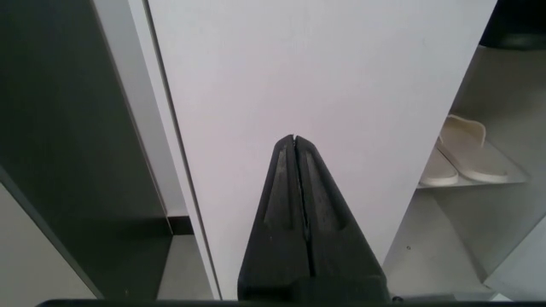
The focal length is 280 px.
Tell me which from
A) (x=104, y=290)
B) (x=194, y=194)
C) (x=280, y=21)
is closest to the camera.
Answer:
(x=280, y=21)

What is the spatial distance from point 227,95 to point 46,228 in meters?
0.276

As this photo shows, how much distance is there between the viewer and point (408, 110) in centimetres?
23.8

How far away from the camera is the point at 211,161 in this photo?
25.7 cm

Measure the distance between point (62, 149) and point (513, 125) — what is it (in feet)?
2.084

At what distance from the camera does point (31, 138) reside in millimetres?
296

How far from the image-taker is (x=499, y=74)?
0.453 m

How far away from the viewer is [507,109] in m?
0.437

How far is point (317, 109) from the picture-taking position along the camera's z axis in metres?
0.235

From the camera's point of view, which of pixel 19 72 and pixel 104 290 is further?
pixel 104 290

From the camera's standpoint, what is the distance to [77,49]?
0.372 metres

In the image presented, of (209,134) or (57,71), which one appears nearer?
(209,134)

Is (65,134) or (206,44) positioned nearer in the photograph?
(206,44)

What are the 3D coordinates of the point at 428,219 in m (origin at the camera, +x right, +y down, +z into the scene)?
(0.330, 0.132, 0.584)

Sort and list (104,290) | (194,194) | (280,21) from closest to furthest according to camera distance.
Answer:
(280,21) < (194,194) < (104,290)

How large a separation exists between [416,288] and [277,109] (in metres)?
0.440

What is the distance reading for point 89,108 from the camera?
39.3 centimetres

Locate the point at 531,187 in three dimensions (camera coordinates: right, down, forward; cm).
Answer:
(37.0, 4.3, 39.4)

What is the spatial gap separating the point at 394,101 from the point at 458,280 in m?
0.429

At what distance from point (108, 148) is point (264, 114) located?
32.7 centimetres

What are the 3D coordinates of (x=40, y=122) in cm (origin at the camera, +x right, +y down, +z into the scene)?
(-25.7, -3.8, 30.8)

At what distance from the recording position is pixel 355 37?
202 millimetres

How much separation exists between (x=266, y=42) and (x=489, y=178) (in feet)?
1.225
